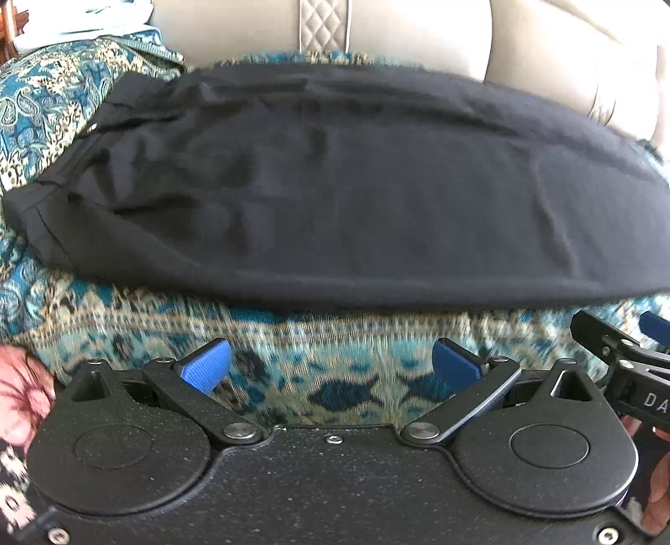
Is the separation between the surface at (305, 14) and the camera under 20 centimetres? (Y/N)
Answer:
N.
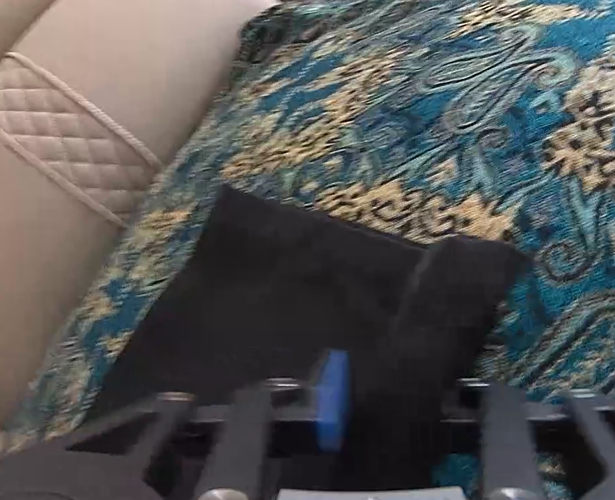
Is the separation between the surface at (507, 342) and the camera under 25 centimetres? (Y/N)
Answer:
Y.
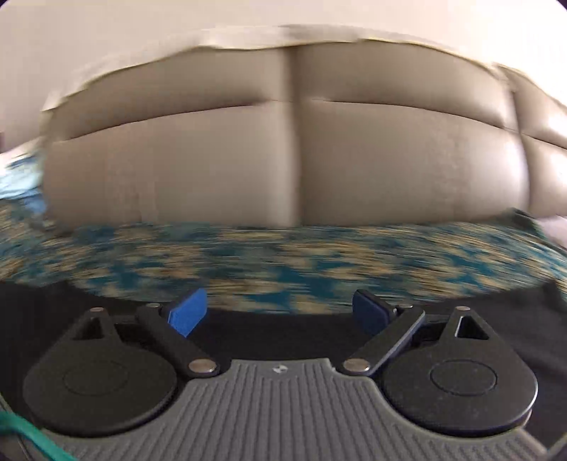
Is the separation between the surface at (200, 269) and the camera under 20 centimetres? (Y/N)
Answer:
N.
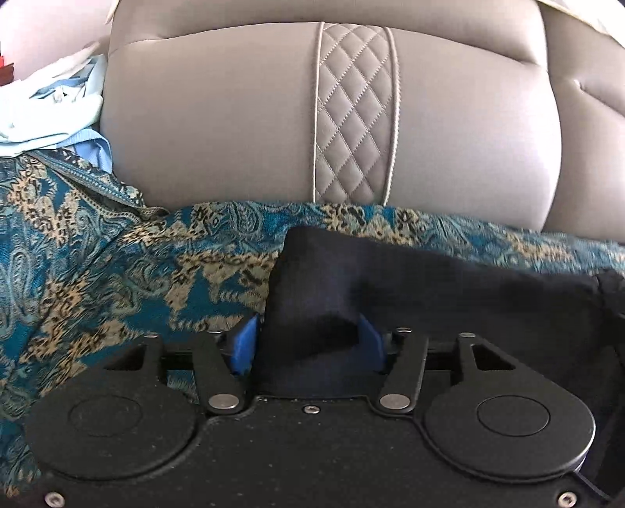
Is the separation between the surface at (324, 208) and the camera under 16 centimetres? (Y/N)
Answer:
N.
